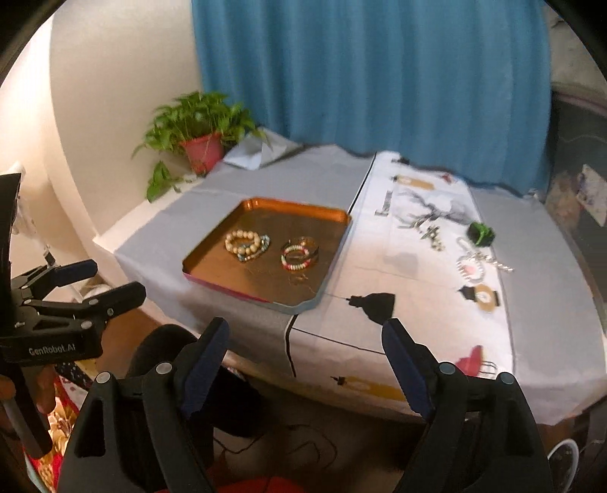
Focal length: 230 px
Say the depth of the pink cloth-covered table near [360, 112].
I can't see the pink cloth-covered table here.
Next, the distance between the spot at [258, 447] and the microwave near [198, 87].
This photo doesn't show any microwave.
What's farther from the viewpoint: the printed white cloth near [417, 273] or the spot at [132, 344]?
The spot at [132, 344], I'd say.
